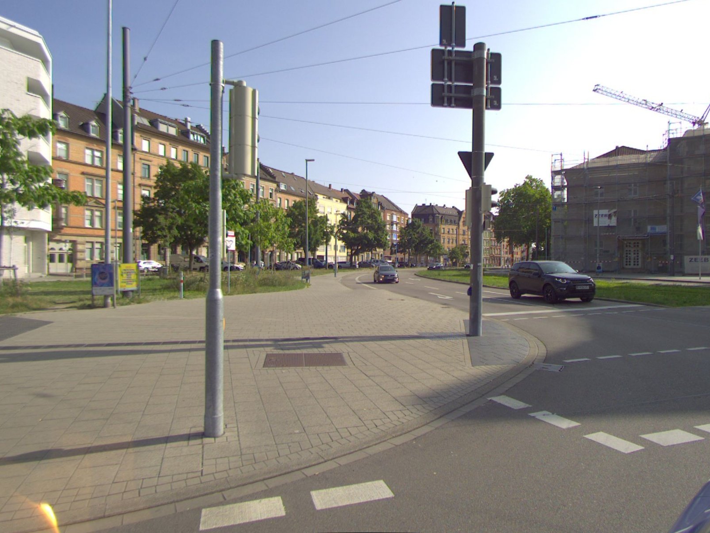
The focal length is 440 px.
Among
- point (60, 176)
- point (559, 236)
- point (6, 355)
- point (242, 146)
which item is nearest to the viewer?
point (242, 146)

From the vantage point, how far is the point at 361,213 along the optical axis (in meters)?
78.2

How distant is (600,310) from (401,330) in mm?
8149

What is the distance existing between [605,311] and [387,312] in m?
7.02

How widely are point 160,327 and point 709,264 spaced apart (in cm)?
5074

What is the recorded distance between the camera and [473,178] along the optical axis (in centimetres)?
957

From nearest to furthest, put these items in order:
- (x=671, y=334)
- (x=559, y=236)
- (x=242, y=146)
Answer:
1. (x=242, y=146)
2. (x=671, y=334)
3. (x=559, y=236)

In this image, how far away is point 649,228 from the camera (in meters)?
50.4

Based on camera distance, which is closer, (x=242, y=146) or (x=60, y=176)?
(x=242, y=146)

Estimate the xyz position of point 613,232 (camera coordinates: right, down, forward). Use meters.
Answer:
(30.56, -3.80, 51.03)

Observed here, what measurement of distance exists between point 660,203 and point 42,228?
62709mm

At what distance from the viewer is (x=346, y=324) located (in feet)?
34.4

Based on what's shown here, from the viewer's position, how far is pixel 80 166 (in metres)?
52.9

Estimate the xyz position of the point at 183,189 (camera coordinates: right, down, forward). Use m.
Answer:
(-7.90, -3.44, 20.63)

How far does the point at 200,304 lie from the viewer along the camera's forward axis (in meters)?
14.1

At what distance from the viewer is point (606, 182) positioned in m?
51.8

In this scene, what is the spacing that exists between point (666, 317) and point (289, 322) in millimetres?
10342

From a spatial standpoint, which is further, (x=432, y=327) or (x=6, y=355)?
(x=432, y=327)

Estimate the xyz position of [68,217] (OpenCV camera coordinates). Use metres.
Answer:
(-33.05, -5.42, 51.91)

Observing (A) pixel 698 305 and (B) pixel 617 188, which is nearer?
(A) pixel 698 305

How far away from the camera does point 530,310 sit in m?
14.5

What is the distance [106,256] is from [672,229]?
5394cm

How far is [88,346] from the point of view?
299 inches
